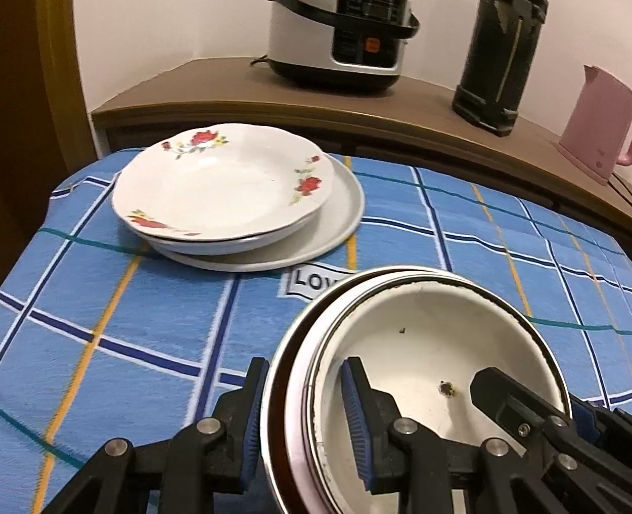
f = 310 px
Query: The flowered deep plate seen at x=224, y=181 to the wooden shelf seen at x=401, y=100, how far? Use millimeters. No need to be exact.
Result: 325 mm.
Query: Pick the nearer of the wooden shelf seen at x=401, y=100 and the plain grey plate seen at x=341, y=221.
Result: The plain grey plate.
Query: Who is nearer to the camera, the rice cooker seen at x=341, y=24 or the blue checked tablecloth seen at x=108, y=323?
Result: The blue checked tablecloth.
